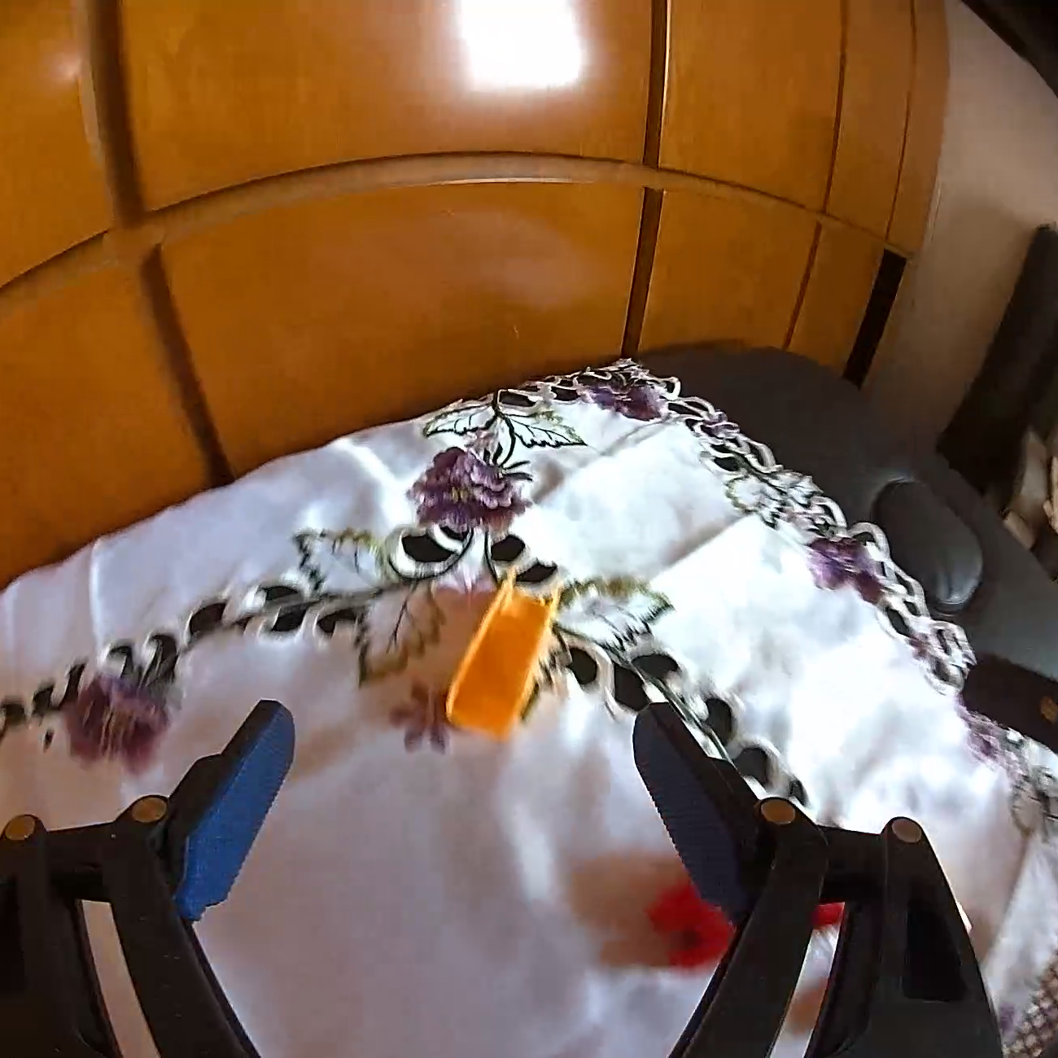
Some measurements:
[request] Looking at the picture, what's the actual width of the orange clip? Tell me briefly.
[reply] The breadth of the orange clip is about 1.1 inches.
[request] From where this photo was taken, how far away is the white embroidered cloth? Tell me briefly.
[reply] The camera is separated from the white embroidered cloth by 5.7 inches.
[request] What's the distance to the orange clip from the camera position? Tell me briefly.
[reply] Relative to the camera, the orange clip sits at a depth of 7.3 inches.
